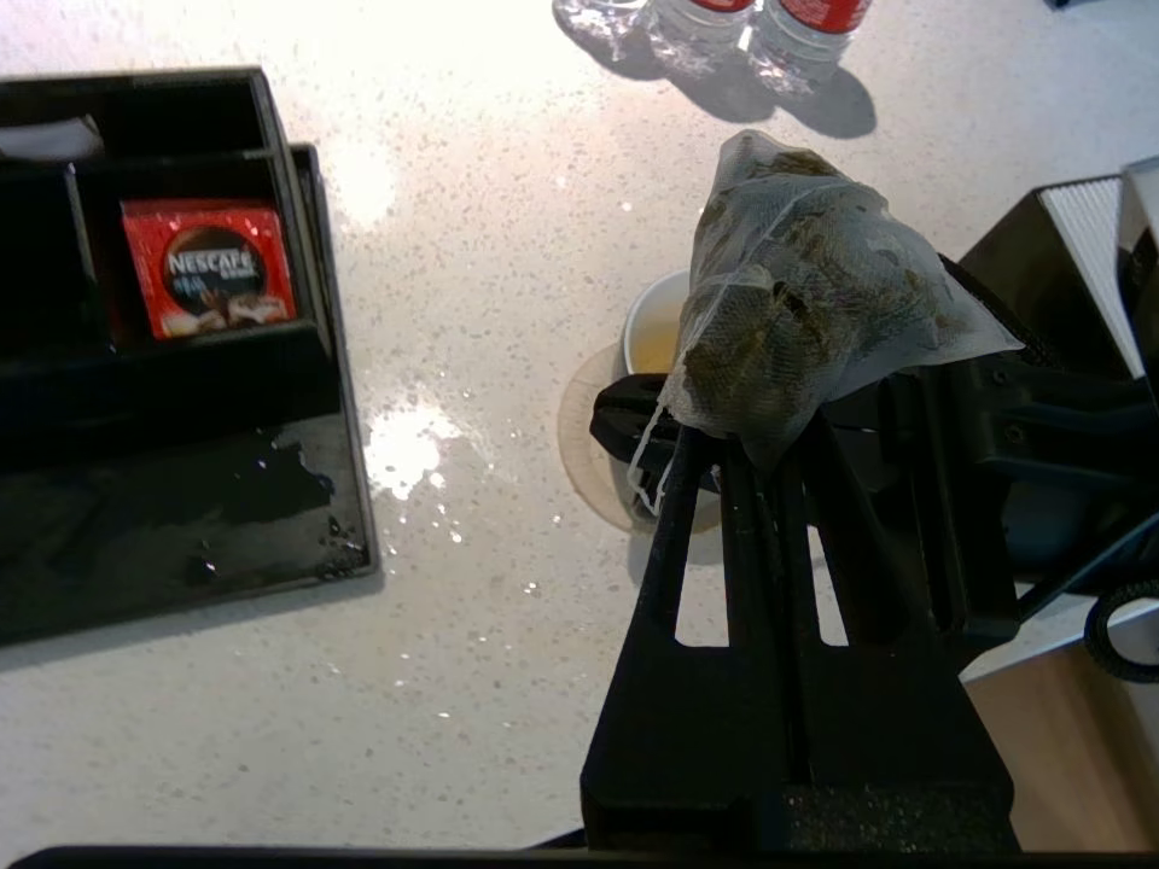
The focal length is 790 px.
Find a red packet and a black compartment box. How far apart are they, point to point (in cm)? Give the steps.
Red packet: at (209, 257), depth ≈ 36.2 cm
Black compartment box: at (139, 480), depth ≈ 36.7 cm
Offset across the image ≈ 11.0 cm
Depth offset = 36.7 - 36.2 = 0.5 cm
Distance = √(offset across the image² + depth offset²) = √(11.0² + 0.5²) = 11.0 cm
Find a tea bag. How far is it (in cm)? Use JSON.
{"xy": [826, 305], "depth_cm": 11.1}
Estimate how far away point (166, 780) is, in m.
0.336
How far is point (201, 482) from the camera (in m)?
0.374
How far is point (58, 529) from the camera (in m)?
0.352
